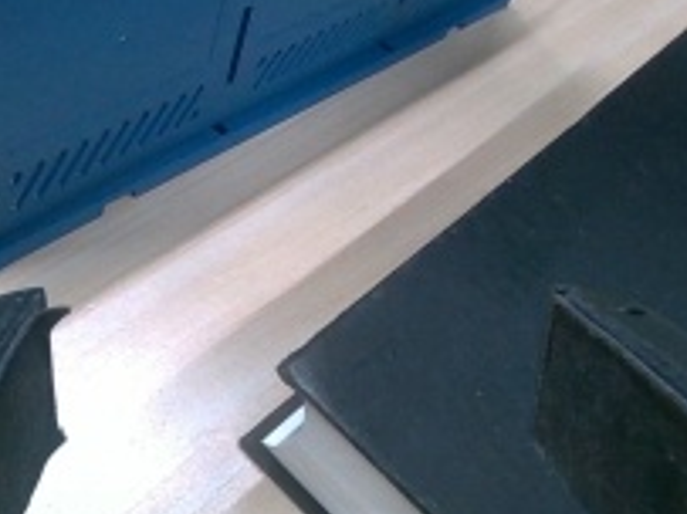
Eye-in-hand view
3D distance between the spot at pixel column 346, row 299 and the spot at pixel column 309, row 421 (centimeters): 6.5
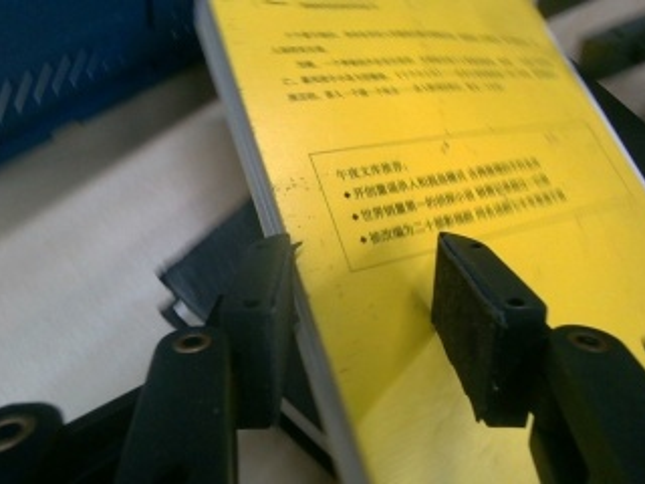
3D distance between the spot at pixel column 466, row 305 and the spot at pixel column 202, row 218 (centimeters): 10.8
